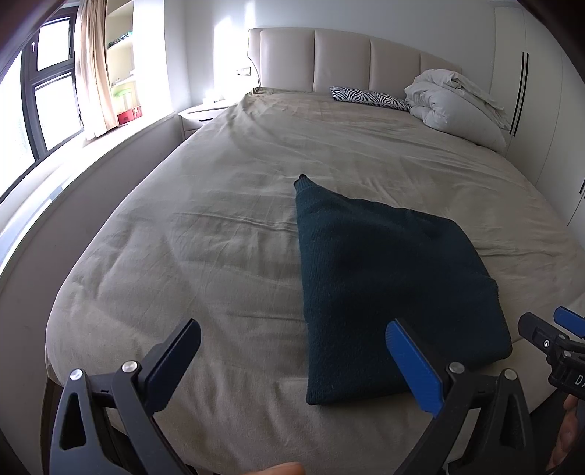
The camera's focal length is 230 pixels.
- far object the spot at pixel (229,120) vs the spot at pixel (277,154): the spot at pixel (229,120)
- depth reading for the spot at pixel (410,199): 41 centimeters
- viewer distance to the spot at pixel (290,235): 32 centimeters
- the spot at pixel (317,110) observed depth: 104 centimeters
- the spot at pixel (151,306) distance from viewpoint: 22 centimeters
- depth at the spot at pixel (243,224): 34 centimeters
